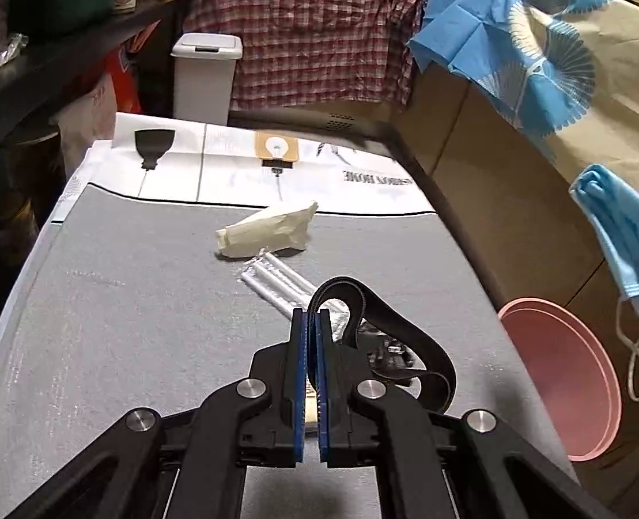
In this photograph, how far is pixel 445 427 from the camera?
0.244ft

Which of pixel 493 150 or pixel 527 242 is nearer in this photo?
pixel 527 242

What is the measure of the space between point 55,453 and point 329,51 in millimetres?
1215

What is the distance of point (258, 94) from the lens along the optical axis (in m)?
1.096

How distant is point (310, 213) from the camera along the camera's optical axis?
34.9 cm

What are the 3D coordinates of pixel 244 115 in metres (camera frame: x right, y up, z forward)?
(-0.270, 0.516, 1.185)

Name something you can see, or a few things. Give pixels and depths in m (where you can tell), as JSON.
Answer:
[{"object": "worktop", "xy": [128, 315], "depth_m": 0.248}, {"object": "black band", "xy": [386, 322]}]

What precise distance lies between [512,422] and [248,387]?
0.274m

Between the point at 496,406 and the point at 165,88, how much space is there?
3.736ft

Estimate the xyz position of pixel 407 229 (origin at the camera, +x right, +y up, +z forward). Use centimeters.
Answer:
(10.5, 3.5, 41.6)

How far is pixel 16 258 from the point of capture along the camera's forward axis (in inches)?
13.64

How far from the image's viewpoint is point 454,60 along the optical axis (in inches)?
29.64

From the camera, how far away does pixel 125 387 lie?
208 millimetres

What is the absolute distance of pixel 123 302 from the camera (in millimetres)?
253

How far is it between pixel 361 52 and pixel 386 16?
6.13 inches

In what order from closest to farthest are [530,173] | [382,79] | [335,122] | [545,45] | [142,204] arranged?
[142,204]
[545,45]
[530,173]
[382,79]
[335,122]

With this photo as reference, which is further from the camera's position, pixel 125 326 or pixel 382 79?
pixel 382 79

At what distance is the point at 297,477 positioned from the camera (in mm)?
200
